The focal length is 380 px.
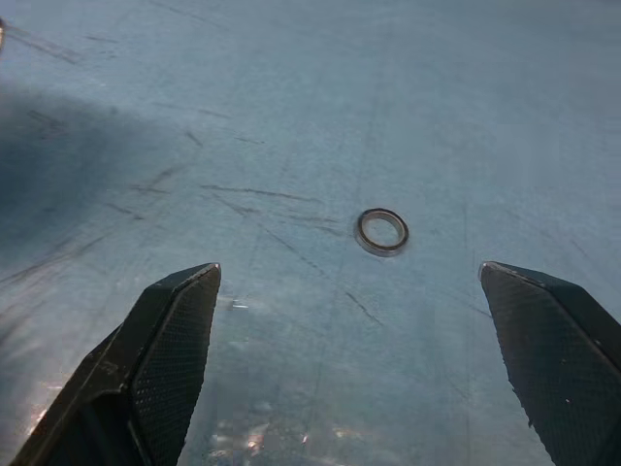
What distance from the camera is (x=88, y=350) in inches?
4.44

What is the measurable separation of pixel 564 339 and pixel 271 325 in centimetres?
8.3

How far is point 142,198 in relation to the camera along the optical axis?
14.7cm

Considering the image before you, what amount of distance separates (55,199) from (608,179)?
25.5 cm

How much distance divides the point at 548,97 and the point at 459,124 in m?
0.075

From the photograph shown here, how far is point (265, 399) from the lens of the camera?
115mm

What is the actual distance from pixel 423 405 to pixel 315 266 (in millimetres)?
58

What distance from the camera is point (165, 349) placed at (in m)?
0.069

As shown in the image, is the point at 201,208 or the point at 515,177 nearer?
the point at 201,208

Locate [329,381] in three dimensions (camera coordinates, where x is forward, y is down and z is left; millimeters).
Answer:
(120, 47, -7)

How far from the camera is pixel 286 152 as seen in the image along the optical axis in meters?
0.172

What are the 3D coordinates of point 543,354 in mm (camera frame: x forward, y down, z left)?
(76, 25, -48)

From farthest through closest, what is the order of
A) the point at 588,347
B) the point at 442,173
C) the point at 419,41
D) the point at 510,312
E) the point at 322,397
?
the point at 419,41 > the point at 442,173 > the point at 322,397 > the point at 510,312 > the point at 588,347

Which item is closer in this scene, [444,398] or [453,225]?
[444,398]

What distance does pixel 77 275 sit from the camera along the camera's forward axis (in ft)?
0.412

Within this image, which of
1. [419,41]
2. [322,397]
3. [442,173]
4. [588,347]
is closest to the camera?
[588,347]

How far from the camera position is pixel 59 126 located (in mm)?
162

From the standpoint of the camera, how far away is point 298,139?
178 millimetres

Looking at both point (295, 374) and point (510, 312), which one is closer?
point (510, 312)

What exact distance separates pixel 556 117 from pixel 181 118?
0.676ft

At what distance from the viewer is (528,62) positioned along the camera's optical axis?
0.812ft

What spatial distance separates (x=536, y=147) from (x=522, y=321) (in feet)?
0.495

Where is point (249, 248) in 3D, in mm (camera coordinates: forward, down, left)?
(142, 5, 21)
